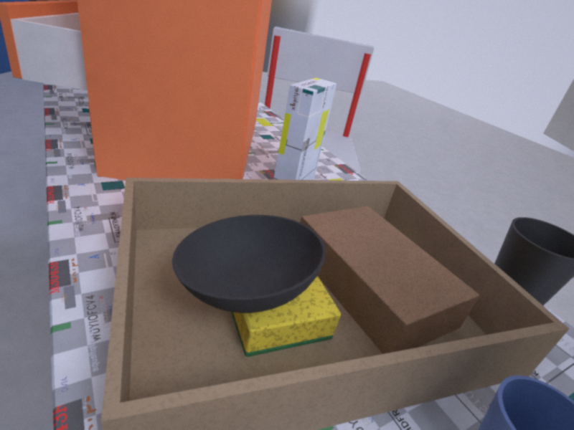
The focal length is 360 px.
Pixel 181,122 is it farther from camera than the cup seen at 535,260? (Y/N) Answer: Y.
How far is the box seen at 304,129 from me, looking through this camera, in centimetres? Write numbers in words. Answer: Fifty centimetres.
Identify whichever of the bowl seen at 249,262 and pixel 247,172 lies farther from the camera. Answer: Pixel 247,172.
